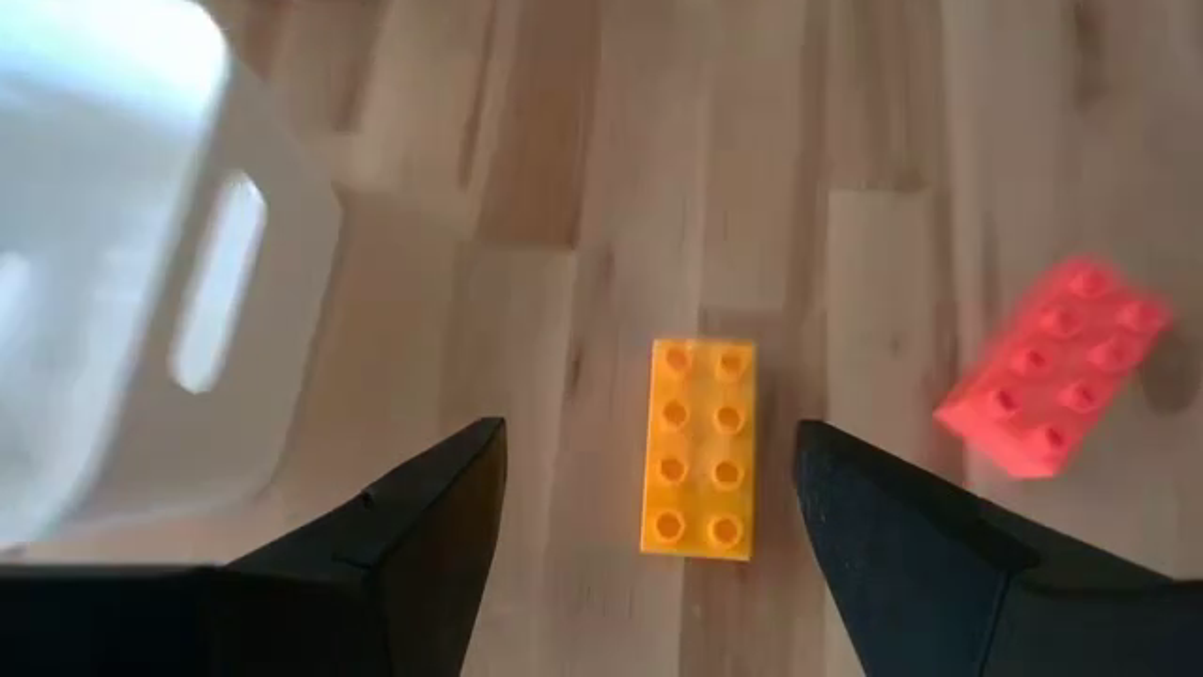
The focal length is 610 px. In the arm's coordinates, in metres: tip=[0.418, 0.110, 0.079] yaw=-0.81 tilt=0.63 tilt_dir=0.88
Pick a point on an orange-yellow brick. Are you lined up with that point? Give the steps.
Orange-yellow brick: at (700, 448)
Spot straight below the gripper: (662, 476)
Gap right in the image ≈ 0.011 m
Gap up in the image ≈ 0.007 m
Image right, in the arm's axes = (cos(yaw), sin(yaw)) = (cos(-0.81), sin(-0.81)) = (0.689, -0.724)
Image up, in the arm's axes = (-sin(yaw), cos(yaw)) = (0.724, 0.689)
Move = gap right × image right + gap up × image up = 0.011 × (0.689, -0.724) + 0.007 × (0.724, 0.689) = (0.013, -0.003) m
Target = tip + move = (0.418, 0.110) + (0.013, -0.003) = (0.431, 0.107) m
Distance to move = √(0.013² + (-0.003)²) = 0.013 m
Lined up (within 0.02 m)? 0.013 < 0.02, so yes
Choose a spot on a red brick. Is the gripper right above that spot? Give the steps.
Red brick: at (1053, 367)
Spot straight below the gripper: (662, 476)
Gap right in the image ≈ 0.113 m
Gap up in the image ≈ 0.029 m
Image right, in the arm's axes = (cos(yaw), sin(yaw)) = (cos(-0.81), sin(-0.81)) = (0.689, -0.724)
Image up, in the arm's axes = (-sin(yaw), cos(yaw)) = (0.724, 0.689)
Move = gap right × image right + gap up × image up = 0.113 × (0.689, -0.724) + 0.029 × (0.724, 0.689) = (0.099, -0.062) m
Target = tip + move = (0.418, 0.110) + (0.099, -0.062) = (0.517, 0.048) m
Distance to move = √(0.099² + (-0.062)²) = 0.117 m
Lined up (within 0.02 m)? 0.117 ≥ 0.02, so no
